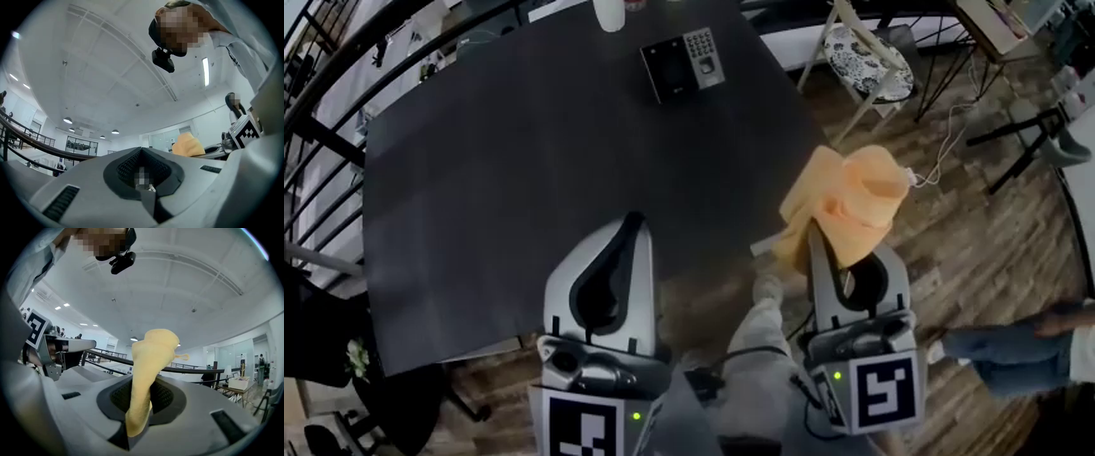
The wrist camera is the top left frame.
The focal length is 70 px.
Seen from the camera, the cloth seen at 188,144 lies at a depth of 155 millimetres.
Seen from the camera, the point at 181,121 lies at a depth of 2940 millimetres.
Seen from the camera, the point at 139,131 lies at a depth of 4267 millimetres.
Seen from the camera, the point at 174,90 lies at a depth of 2762 millimetres.
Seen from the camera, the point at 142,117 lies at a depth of 4506 millimetres.
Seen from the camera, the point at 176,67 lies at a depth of 1969 millimetres.
